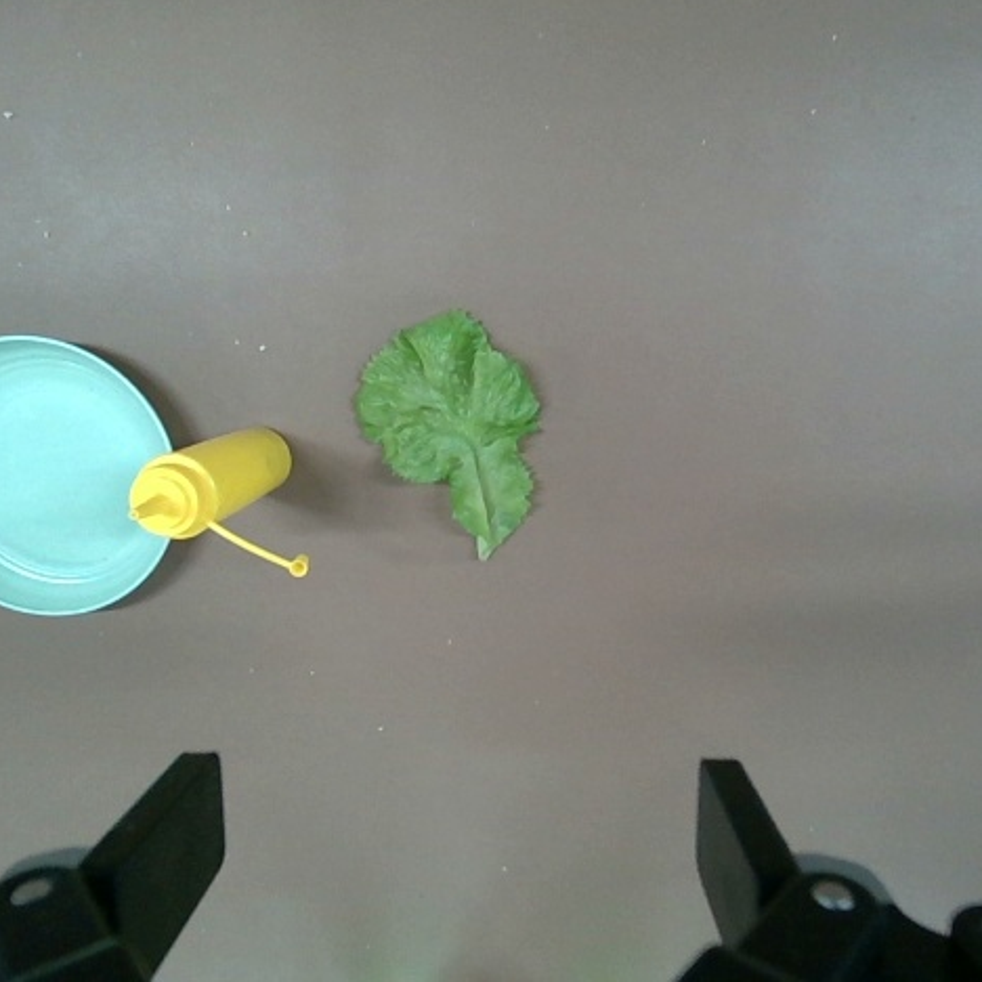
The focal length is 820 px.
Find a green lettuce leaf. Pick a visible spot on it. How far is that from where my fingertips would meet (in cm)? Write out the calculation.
Where the fingertips would meet: pixel (467, 777), depth ≈ 16.4 cm
Green lettuce leaf: pixel (447, 406), depth ≈ 55.5 cm
Forward = object depth - fingertip depth = 55.5 - 16.4 = 39.1 cm
Right of the fingertips ≈ -3.9 cm
Down from the fingertips ≈ -11.1 cm
Total distance = √(forward² + right² + down²) = √(39.1² + (-3.9)² + (-11.1)²) = 40.8 cm
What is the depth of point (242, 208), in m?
0.545
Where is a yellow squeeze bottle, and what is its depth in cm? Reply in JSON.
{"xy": [187, 489], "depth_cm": 42.9}
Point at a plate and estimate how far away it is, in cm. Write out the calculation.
Position in the image: (24, 441)
Opposite edges: (28, 611), (35, 336)
Size in pixels = √((35 - 28)² + (611 - 336)²) = 275 px
Real size ≈ 19.6 cm
Distance from the camera = focal length · real size / size in pixels = 820 · 19.6 / 275 = 58.4 cm
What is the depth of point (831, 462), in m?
0.567
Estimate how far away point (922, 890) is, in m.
0.627
